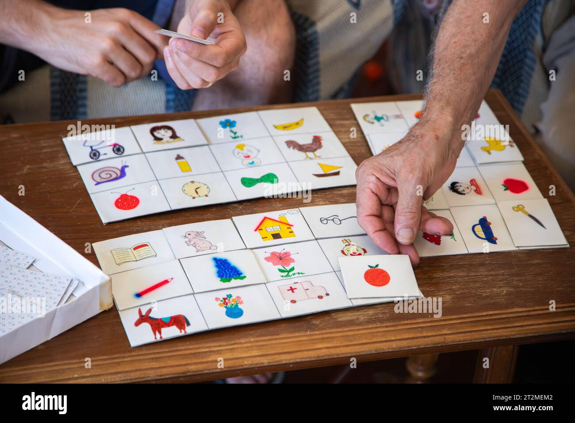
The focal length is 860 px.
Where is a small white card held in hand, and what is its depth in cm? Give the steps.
Location: (183, 36)
Edge pixels: (155, 30), (215, 43)
Span in pixels = sqrt((215 - 155)^2 + (43 - 30)^2) = 61 px
Actual span ≈ 6.3 cm
Distance = focal length * actual span / span in pixels = 860 * 6.3 / 61 = 88.8 cm
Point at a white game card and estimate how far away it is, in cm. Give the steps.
Location: (222, 270)
Edge pixels: (185, 273), (260, 269)
Span in pixels = sqrt((260 - 185)^2 + (273 - 269)^2) = 75 px
Actual span ≈ 7.1 cm
Distance = focal length * actual span / span in pixels = 860 * 7.1 / 75 = 81.4 cm
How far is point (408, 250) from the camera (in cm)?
84.9
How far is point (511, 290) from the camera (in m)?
0.832
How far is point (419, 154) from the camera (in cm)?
87.0
